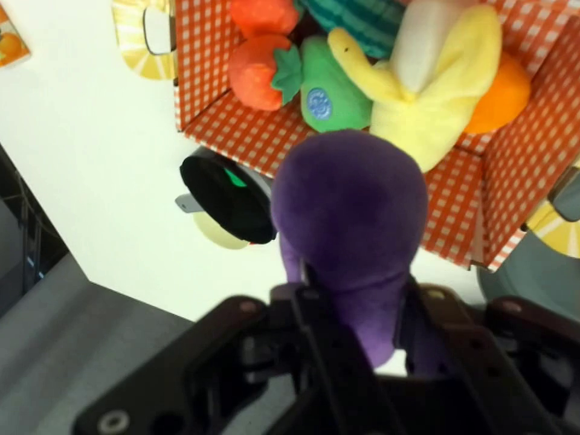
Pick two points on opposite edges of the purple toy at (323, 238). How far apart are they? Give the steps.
Real size ≈ 4.2 cm
Opposite edges: (274, 226), (412, 260)
Apparent size = √((412 - 274)² + (260 - 226)²) = 142 px
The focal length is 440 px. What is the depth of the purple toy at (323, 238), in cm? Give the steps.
Distance from the camera = focal length · real size / apparent size = 440 · 4.2 / 142 = 13.0 cm
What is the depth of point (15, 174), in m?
2.72
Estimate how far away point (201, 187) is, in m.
0.46
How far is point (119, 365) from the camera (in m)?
1.50
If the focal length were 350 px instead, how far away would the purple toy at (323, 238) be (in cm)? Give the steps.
Distance from the camera = focal length · real size / apparent size = 350 · 4.2 / 142 = 10.4 cm
